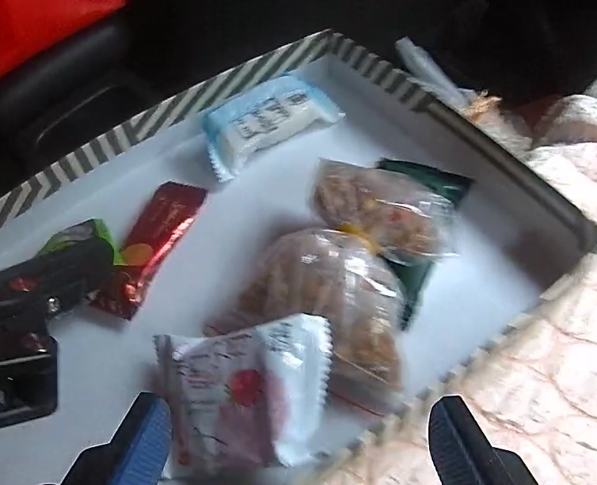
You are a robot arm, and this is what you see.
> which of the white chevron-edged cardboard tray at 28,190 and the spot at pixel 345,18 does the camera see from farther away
The spot at pixel 345,18.
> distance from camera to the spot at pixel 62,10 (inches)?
10.5 inches.
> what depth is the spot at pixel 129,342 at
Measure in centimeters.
22.2 centimeters.
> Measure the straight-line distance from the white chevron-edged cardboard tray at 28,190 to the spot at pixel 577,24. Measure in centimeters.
70.9 centimeters.
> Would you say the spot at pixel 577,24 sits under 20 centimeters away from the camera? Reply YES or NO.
NO.
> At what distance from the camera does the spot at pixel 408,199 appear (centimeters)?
19.8 centimeters.
